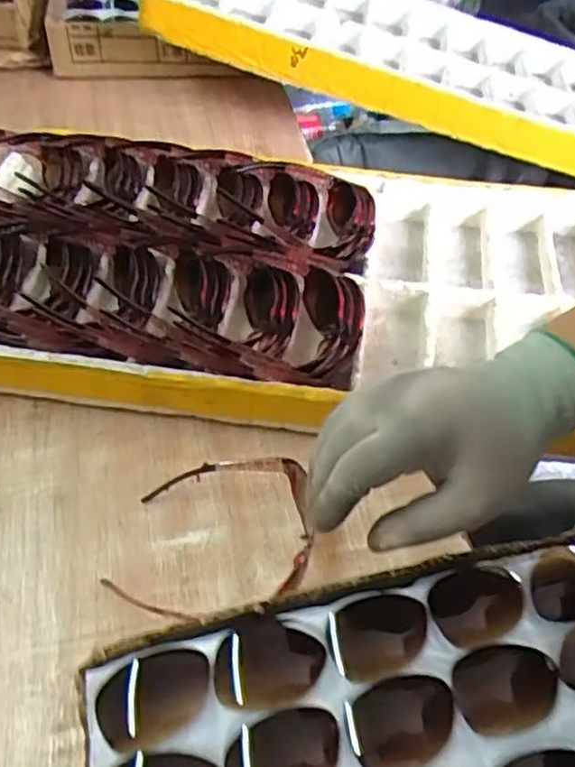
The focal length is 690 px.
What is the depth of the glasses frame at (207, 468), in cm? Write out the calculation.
Edges: (101, 579), (302, 579)
True size ≈ 15.8 cm
Apparent size = 302 - 101 = 201 px
Distance = focal length · true size / apparent size = 690 · 15.8 / 201 = 54.2 cm
